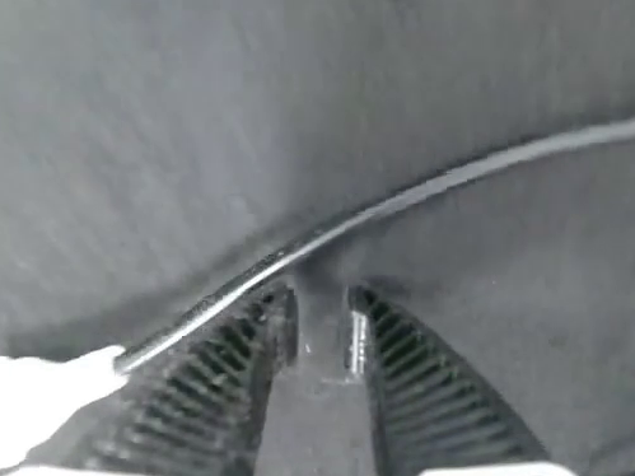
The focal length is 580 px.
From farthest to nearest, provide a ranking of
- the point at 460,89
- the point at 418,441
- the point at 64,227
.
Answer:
the point at 64,227
the point at 460,89
the point at 418,441

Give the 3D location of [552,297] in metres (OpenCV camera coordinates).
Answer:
(0.051, 0.013, 0.125)

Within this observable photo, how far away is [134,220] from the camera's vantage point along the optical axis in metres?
0.127

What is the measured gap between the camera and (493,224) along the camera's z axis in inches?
4.68

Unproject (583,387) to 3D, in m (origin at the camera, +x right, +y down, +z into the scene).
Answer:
(0.062, 0.035, 0.134)

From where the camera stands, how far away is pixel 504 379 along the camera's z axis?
13.5cm

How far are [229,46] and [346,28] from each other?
0.022 meters

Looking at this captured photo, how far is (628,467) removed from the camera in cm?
14.3

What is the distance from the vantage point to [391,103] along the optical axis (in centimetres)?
11.0

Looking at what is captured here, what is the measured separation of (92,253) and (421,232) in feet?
0.240

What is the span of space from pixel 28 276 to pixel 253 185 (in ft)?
0.193

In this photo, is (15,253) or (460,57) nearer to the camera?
(460,57)

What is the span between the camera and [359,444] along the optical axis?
0.485ft

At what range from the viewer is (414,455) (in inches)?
3.35

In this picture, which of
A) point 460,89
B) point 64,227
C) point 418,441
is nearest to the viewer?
point 418,441

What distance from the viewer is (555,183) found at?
11.4 cm

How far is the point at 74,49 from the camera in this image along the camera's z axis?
0.112 meters

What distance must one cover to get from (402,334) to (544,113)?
5.0 centimetres

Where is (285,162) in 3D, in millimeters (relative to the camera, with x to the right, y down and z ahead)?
(-6, -15, 117)

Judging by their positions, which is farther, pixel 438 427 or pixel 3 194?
pixel 3 194

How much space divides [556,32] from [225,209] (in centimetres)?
7.3

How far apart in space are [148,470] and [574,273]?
9.1 cm

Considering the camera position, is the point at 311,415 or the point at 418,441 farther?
the point at 311,415
